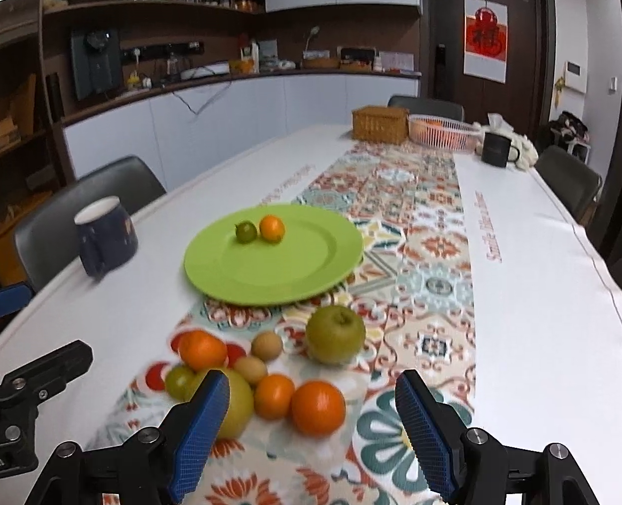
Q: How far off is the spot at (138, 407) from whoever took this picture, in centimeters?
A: 20.8 centimeters
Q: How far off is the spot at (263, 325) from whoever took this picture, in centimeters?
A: 28.8 centimeters
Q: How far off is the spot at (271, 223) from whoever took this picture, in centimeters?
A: 39.5 centimeters
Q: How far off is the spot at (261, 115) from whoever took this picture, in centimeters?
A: 173.1 centimeters
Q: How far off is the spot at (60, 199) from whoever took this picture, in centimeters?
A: 43.9 centimeters
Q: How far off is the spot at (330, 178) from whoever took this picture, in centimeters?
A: 62.0 centimeters
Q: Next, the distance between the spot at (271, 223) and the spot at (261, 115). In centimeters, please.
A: 158.0 centimeters
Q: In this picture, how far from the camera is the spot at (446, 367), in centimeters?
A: 23.6 centimeters
